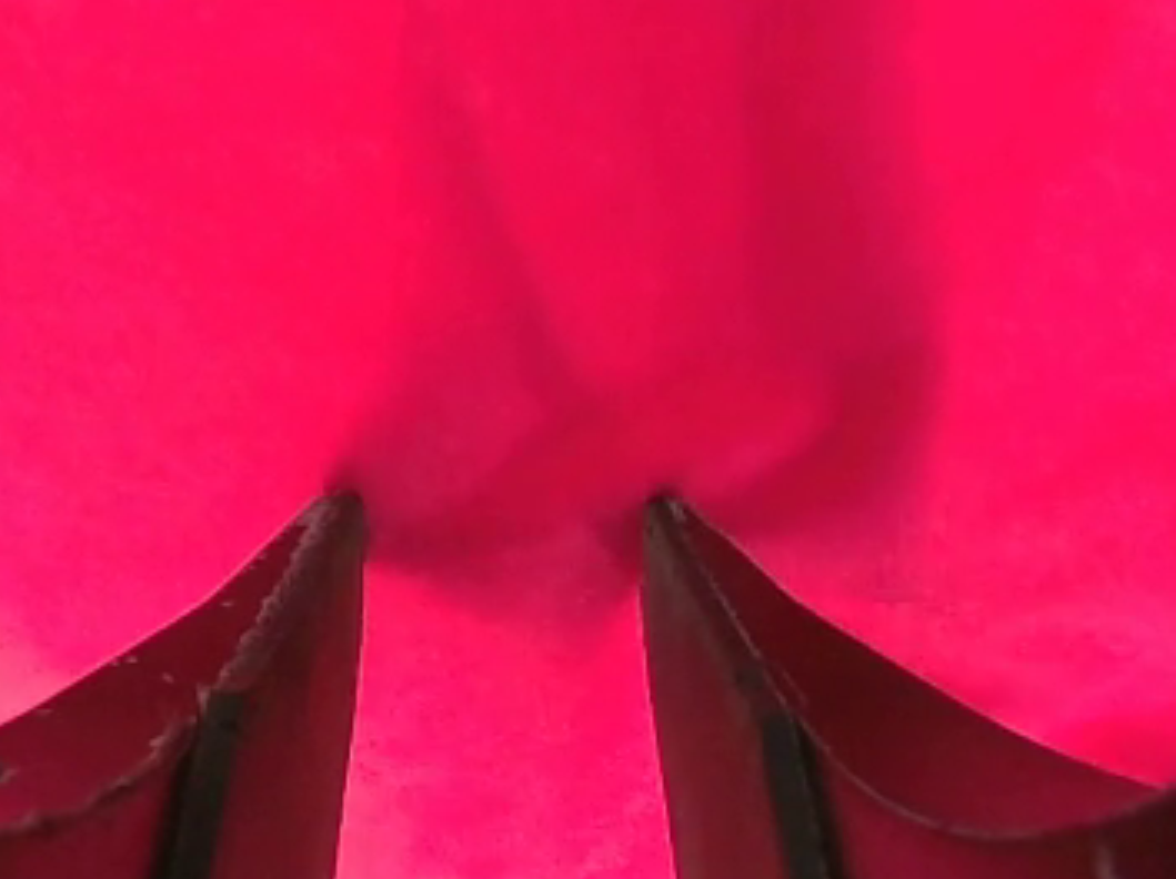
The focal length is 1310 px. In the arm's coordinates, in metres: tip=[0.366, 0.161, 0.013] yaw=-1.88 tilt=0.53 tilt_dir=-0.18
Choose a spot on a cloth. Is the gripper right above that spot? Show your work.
Cloth: pixel (884, 51)
Spot straight below the gripper: (494, 531)
Gap right in the image ≈ 0.039 m
Gap up in the image ≈ 0.055 m
Image right, in the arm's axes = (cos(yaw), sin(yaw)) = (cos(-1.88), sin(-1.88)) = (-0.304, -0.953)
Image up, in the arm's axes = (-sin(yaw), cos(yaw)) = (0.953, -0.304)
Move = gap right * image right + gap up * image up = 0.039 * (-0.304, -0.953) + 0.055 * (0.953, -0.304) = (0.041, -0.054) m
Target = tip + move = (0.366, 0.161) + (0.041, -0.054) = (0.407, 0.107) m
Distance to move = sqrt(0.041^2 + (-0.054)^2) = 0.068 m
Lined up (within 0.02 m)? 0.068 >= 0.02, so no
